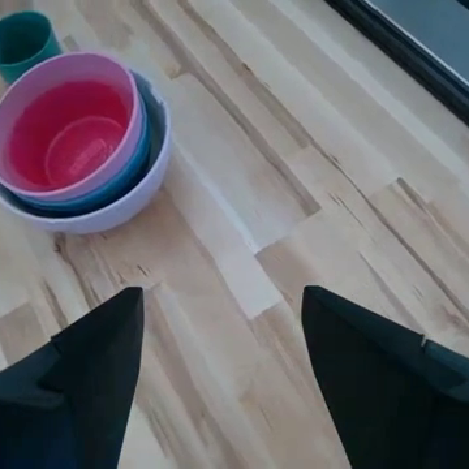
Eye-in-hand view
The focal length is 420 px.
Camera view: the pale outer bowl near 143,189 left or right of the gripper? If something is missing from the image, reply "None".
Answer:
Left.
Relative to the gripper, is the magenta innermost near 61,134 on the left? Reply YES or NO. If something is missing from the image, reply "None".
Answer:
YES.
